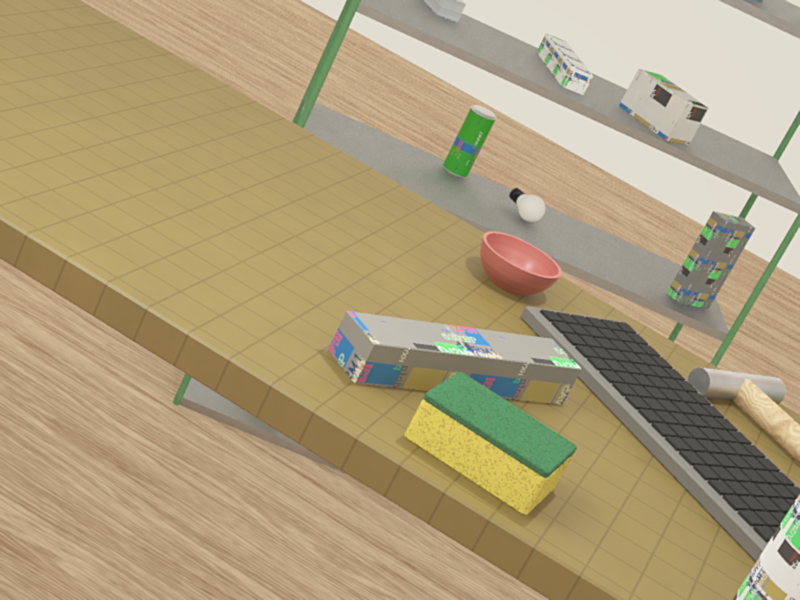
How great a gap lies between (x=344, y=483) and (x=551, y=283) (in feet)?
5.268

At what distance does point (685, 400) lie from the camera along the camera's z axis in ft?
4.533

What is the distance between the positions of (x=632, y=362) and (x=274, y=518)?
1.486 metres

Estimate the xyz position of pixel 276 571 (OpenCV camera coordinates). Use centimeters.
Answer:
(-20.5, 45.1, 265.3)

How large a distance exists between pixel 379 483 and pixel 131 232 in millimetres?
293

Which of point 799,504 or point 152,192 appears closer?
point 799,504

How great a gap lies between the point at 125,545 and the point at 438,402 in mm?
1531

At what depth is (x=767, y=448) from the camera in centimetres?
141.6

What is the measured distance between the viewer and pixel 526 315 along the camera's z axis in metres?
1.424

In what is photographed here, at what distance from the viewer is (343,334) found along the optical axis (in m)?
1.182

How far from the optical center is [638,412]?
4.324ft

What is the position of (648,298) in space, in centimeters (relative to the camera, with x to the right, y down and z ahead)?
(45.1, -0.3, 289.3)

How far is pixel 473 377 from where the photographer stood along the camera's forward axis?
1.226 m

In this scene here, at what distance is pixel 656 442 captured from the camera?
1.286 metres

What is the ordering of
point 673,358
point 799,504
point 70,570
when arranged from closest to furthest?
1. point 799,504
2. point 673,358
3. point 70,570

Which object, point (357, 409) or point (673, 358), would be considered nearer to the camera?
point (357, 409)

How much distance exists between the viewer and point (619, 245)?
3104mm
